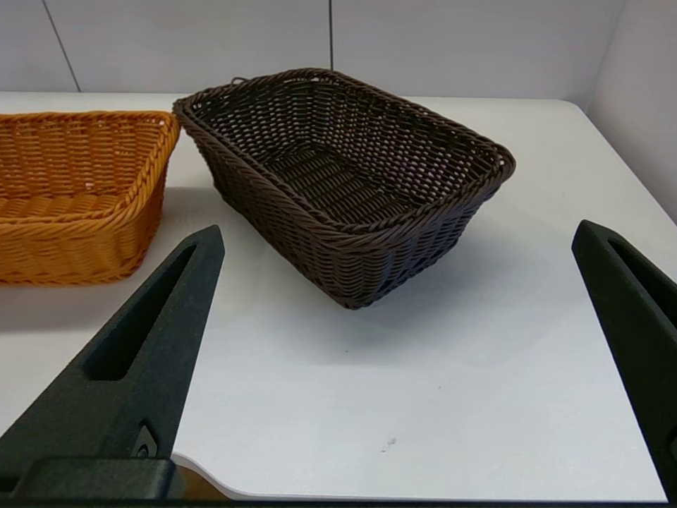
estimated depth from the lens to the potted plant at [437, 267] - Not visible.
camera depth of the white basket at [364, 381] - White basket not visible.
